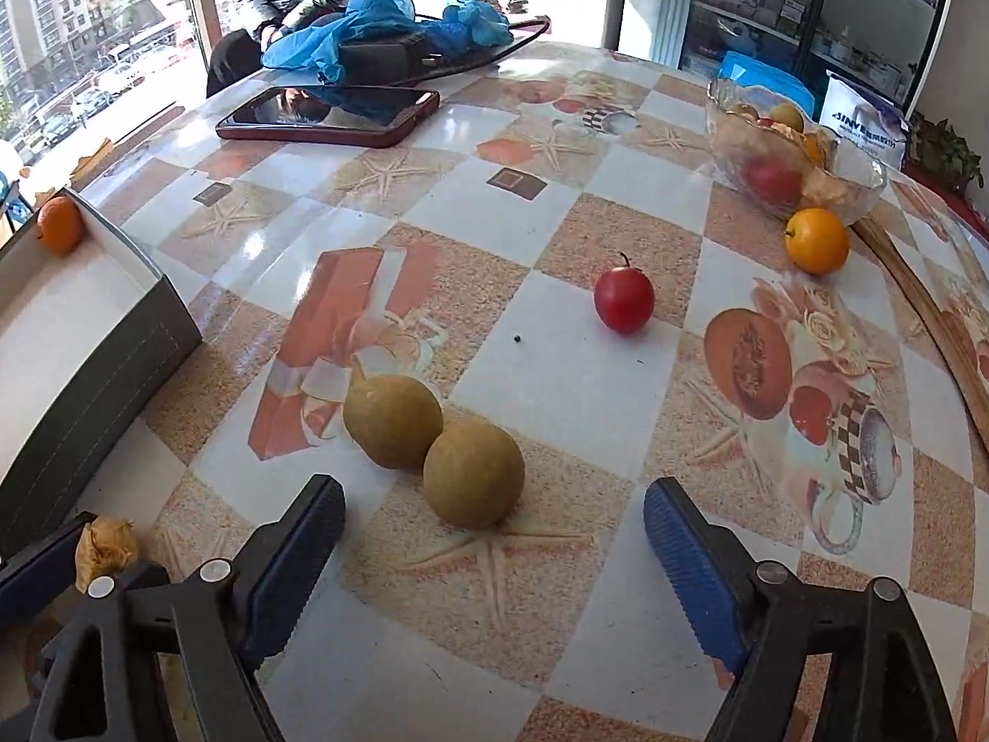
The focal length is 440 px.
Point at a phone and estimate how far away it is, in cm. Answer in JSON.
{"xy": [374, 118], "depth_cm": 23.7}
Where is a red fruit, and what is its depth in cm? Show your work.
Pixel: (625, 296)
Opposite edges: (601, 276), (647, 320)
Size in the image = √((647 - 601)² + (320 - 276)²) = 64 px
Actual size ≈ 2.2 cm
Distance = focal length · actual size / size in the image = 440 · 2.2 / 64 = 15.1 cm
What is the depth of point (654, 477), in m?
0.123
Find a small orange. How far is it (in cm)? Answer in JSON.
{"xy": [817, 241], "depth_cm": 16.4}
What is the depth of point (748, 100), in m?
0.220
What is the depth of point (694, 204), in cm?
20.5
